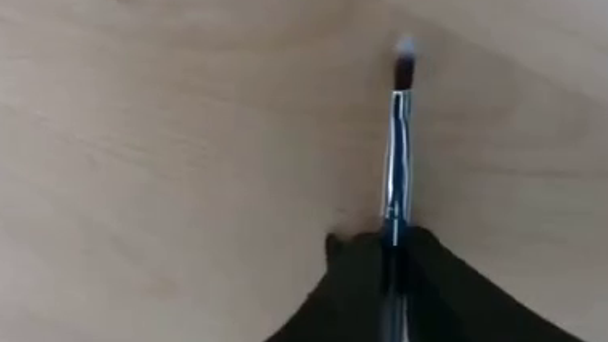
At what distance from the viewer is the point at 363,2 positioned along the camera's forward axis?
6.5 centimetres

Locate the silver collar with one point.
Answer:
(393,217)

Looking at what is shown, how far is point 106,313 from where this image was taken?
8.6cm

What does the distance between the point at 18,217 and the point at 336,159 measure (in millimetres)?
47

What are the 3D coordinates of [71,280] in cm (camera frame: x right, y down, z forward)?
(-3.6, 1.7, 8.3)

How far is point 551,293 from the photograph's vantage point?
0.08 meters

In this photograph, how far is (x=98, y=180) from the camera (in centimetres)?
7.6

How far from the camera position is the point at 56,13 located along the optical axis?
6.7 centimetres

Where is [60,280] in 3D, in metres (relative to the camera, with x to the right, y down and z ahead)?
(-0.038, 0.017, 0.083)

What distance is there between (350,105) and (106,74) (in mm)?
32

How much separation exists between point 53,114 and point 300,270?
0.04 metres

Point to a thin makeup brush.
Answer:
(400, 132)

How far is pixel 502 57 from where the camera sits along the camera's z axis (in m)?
0.07

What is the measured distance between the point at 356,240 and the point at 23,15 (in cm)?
5.5

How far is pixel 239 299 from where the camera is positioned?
0.08 m

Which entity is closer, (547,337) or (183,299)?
(547,337)

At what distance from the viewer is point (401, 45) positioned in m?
0.07

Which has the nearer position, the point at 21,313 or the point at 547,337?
the point at 547,337

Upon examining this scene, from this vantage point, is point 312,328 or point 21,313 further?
point 21,313
